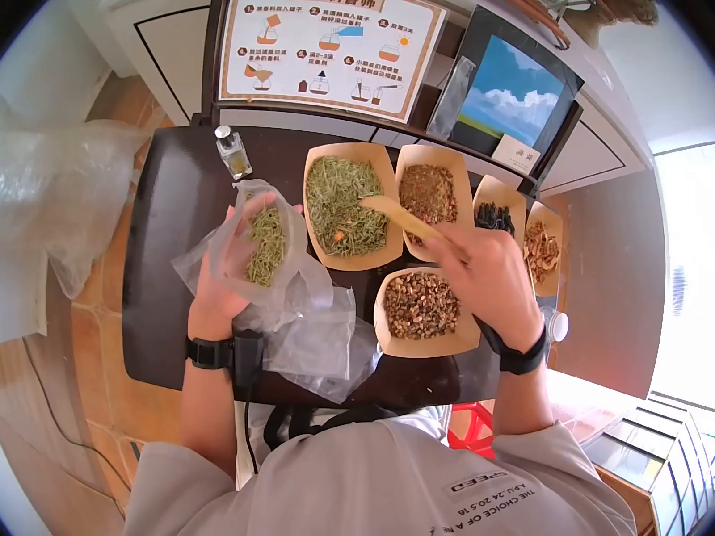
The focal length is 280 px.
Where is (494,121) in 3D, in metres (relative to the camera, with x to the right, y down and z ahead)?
(0.231, -0.251, 0.375)

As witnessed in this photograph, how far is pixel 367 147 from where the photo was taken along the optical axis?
354 mm

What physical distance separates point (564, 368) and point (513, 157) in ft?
5.124

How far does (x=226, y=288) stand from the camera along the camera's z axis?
261mm

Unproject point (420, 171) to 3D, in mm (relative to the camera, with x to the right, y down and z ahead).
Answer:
(95, -145, 387)

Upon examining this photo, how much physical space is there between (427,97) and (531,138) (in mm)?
216

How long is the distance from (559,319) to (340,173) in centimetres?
44.6

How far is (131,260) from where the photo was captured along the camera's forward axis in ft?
5.956

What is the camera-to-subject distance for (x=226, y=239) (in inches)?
9.74

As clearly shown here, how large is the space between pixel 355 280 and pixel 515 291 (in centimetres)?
23.8

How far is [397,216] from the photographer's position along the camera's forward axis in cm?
29.7

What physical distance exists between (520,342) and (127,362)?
300.5 centimetres

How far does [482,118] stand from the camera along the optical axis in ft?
1.220

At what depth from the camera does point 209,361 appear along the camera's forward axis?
10.97 inches

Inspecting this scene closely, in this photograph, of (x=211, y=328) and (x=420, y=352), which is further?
(x=420, y=352)

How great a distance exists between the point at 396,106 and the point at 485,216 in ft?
0.733

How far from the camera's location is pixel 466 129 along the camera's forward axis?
390 mm

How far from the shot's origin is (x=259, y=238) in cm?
28.1

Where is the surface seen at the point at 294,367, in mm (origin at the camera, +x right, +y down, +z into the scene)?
(-81, 125, 326)
